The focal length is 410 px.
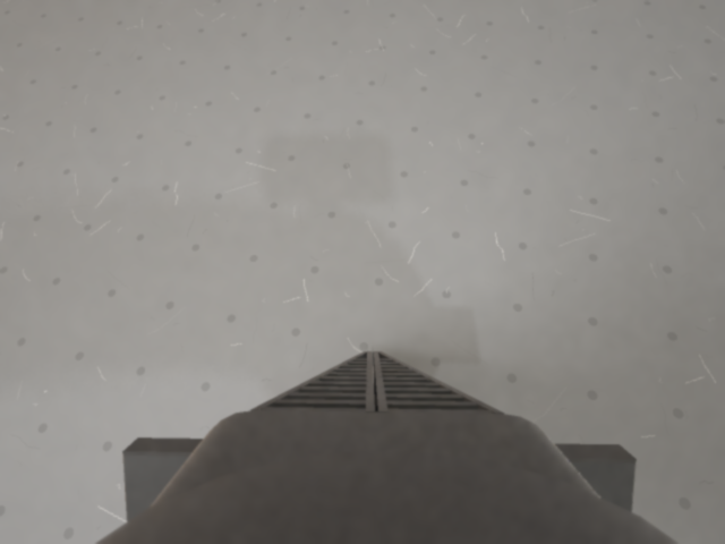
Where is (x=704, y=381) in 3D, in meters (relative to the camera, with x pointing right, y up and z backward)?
(0.127, -0.041, -0.151)

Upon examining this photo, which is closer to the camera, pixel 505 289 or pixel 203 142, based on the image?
pixel 505 289

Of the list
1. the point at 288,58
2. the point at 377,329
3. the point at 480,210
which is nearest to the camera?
the point at 377,329

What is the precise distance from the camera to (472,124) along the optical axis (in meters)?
0.210

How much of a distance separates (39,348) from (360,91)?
0.648ft

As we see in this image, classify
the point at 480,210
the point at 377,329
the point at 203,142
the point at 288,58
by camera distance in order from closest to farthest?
1. the point at 377,329
2. the point at 480,210
3. the point at 203,142
4. the point at 288,58

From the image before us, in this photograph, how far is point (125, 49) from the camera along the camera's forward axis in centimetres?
25.4

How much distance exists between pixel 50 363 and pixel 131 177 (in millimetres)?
96

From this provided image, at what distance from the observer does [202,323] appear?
17.5 centimetres

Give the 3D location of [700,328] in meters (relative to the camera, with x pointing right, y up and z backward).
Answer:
(0.132, -0.022, -0.159)

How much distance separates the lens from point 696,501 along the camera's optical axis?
136 millimetres

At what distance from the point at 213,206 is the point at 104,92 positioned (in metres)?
0.114

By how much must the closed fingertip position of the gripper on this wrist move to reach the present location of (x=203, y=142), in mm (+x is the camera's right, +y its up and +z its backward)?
(-89, 102, -58)

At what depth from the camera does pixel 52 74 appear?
0.249 meters

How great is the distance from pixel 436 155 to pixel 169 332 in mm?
149

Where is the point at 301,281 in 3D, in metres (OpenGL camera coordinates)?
(-0.027, -0.004, -0.179)

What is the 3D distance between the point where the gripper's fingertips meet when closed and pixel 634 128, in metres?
0.172

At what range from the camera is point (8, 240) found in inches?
7.86

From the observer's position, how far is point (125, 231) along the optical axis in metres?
0.197

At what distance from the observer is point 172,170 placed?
211 mm

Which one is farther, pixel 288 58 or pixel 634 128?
pixel 288 58

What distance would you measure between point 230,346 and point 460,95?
6.78 inches

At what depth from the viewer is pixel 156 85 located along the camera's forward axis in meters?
0.239

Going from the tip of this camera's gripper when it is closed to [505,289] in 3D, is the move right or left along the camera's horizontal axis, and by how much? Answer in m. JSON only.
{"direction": "right", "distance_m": 0.056}

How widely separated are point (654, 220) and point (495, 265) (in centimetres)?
7.4
